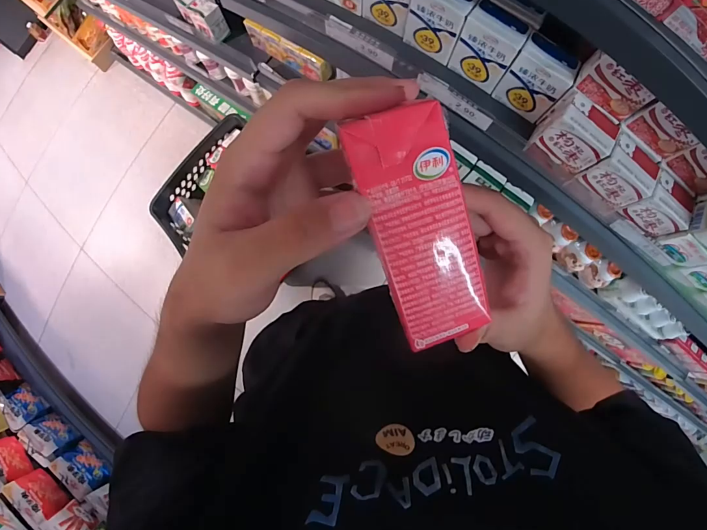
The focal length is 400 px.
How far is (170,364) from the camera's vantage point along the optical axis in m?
0.25

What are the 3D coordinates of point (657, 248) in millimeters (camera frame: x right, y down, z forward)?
(370, -12, 382)

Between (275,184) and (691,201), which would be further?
(691,201)

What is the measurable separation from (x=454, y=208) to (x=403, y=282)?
3.7 cm

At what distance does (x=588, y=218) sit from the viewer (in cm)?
44.8

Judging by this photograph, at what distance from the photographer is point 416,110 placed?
138 mm

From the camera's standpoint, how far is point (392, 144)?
0.470 feet

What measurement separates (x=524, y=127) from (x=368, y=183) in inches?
14.71

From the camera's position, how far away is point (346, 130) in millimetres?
141

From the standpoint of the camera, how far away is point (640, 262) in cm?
44.6

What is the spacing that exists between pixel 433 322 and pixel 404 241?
42mm

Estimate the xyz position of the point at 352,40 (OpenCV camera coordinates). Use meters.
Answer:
(-0.004, -0.269, 0.425)

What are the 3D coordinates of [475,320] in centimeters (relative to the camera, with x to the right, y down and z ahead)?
(5.6, 2.6, 17.7)

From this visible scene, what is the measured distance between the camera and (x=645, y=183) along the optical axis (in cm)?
32.5

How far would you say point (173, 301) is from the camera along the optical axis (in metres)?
0.20

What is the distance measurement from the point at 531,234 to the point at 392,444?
0.16 m

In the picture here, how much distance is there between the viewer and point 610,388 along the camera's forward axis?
0.32 metres

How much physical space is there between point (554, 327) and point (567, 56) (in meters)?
0.29

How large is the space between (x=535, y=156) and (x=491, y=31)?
0.517 feet
